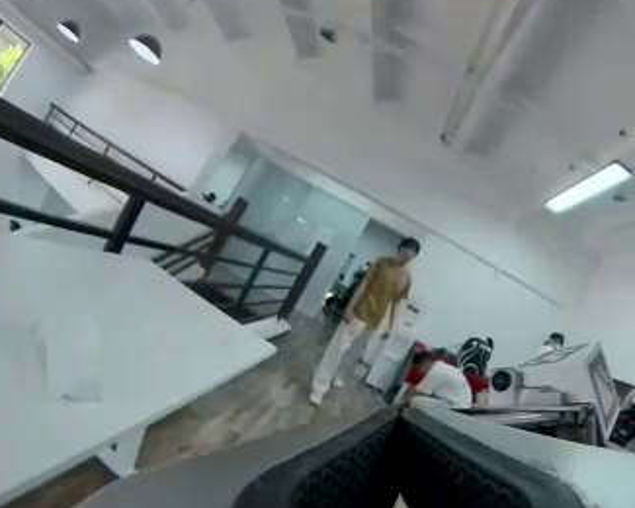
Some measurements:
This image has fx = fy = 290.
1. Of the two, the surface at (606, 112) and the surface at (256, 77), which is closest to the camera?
the surface at (606, 112)
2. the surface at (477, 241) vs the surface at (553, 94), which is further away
the surface at (477, 241)
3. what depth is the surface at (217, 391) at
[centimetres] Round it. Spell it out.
two hundred twenty-four centimetres
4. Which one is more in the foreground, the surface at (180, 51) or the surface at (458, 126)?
the surface at (458, 126)
